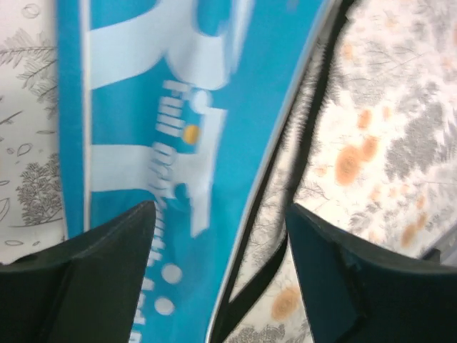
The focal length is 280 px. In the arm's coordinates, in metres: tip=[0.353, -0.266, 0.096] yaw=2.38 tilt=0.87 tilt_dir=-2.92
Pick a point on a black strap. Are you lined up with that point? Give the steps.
Black strap: at (237, 309)
Spot straight below the gripper: (168, 182)
Gap right in the picture ≈ 0.066 m
Gap up in the picture ≈ -0.135 m
Picture right, in the arm's axes = (cos(yaw), sin(yaw)) = (cos(2.38), sin(2.38)) = (-0.724, 0.690)
Picture up, in the arm's axes = (-sin(yaw), cos(yaw)) = (-0.690, -0.724)
Move = gap right × picture right + gap up × picture up = 0.066 × (-0.724, 0.690) + (-0.135) × (-0.690, -0.724) = (0.045, 0.143) m
Target = tip + move = (0.353, -0.266) + (0.045, 0.143) = (0.398, -0.123) m
Length of the move = √(0.045² + 0.143²) = 0.150 m
Lined up (within 0.02 m)? 0.150 ≥ 0.02, so no
